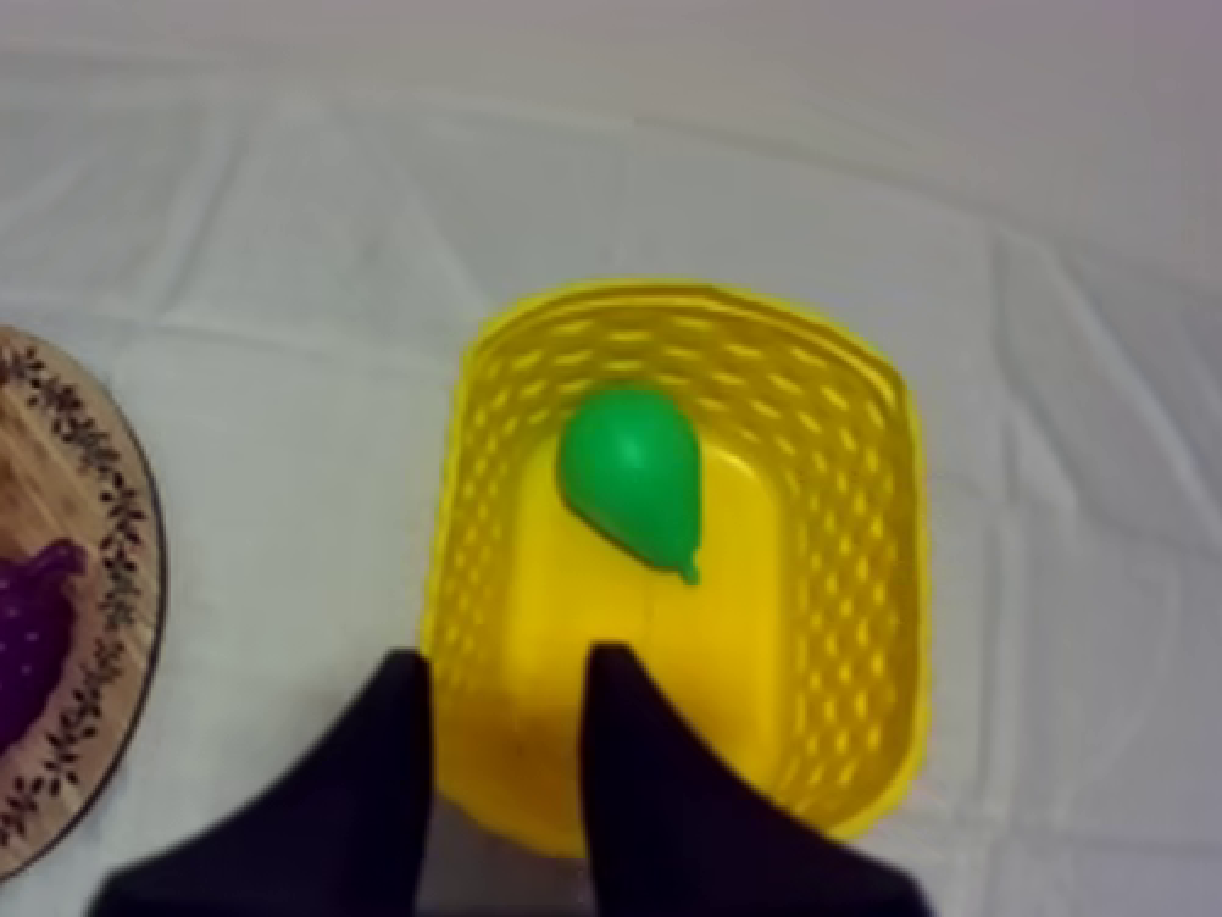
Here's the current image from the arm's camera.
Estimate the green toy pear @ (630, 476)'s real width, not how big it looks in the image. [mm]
60 mm.
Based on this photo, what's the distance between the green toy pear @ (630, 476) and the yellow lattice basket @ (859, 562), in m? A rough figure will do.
0.10 m.
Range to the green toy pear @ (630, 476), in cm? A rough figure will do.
39 cm.
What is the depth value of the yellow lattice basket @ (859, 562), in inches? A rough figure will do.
15 in.
